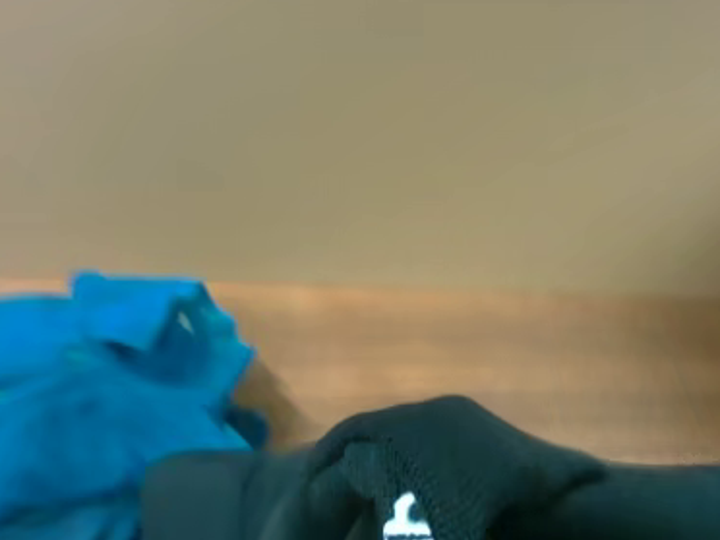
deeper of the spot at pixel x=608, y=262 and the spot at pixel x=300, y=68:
the spot at pixel x=608, y=262
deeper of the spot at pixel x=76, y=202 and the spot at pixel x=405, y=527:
the spot at pixel x=76, y=202
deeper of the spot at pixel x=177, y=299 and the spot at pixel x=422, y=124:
the spot at pixel x=422, y=124
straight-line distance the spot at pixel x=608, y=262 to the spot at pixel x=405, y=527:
90 centimetres
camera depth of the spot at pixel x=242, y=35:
60 centimetres
